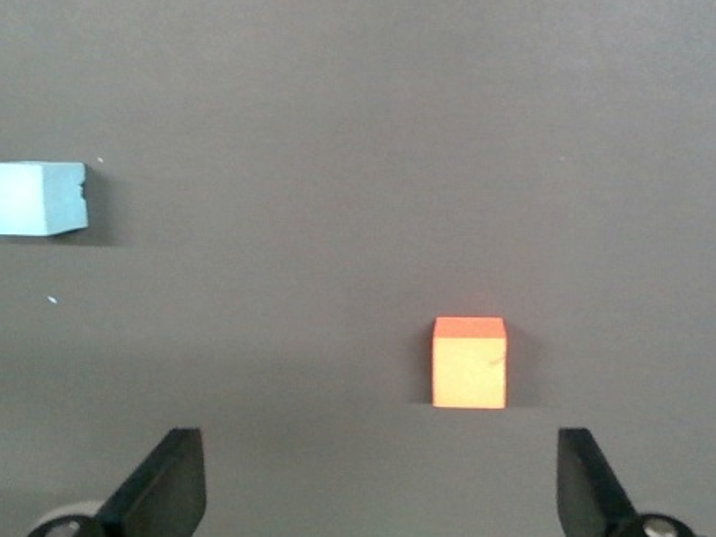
Which is nearest the camera out of point (676,124) and point (264,275)? Answer in JSON.
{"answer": "point (676,124)"}
Point (350,0) to point (178,91), how far (centimeters)? Answer in JSON.
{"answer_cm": 18.1}
please estimate depth for point (163,324)
Measure in centimeters. Answer in JSON.
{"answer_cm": 64.0}
Where along the depth axis is point (225,170), counting from the camera (centimeters)? Answer in JSON.
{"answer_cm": 59.8}
Where along the depth axis is point (189,12), counting from the camera (centimeters)? Answer in JSON.
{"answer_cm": 57.2}
Estimate, in the real 3D scene, the distance from point (225,170) to point (264,275). Measure in centimeters. Answer in JSON.
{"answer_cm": 10.6}
what is distance of point (350,0) to the camera
Measure in centimeters. Answer in JSON.
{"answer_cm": 54.6}
